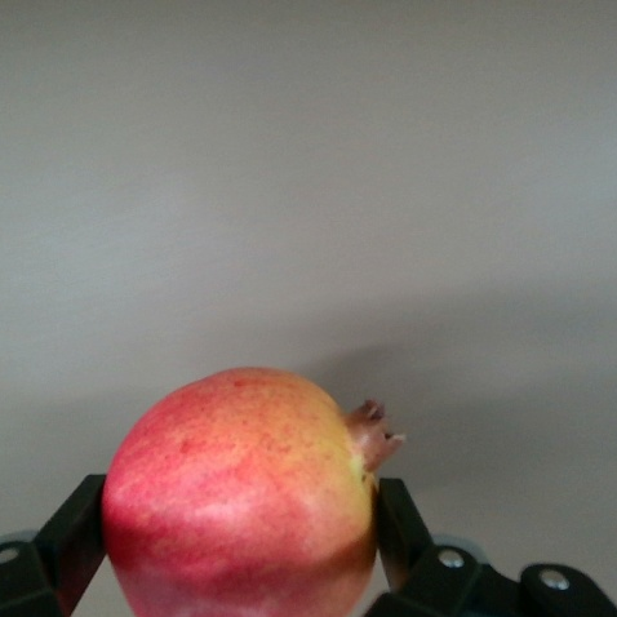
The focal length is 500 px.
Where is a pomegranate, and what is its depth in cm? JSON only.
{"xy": [240, 489], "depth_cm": 12.1}
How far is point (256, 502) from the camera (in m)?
0.120
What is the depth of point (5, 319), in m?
0.266
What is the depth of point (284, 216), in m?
0.262
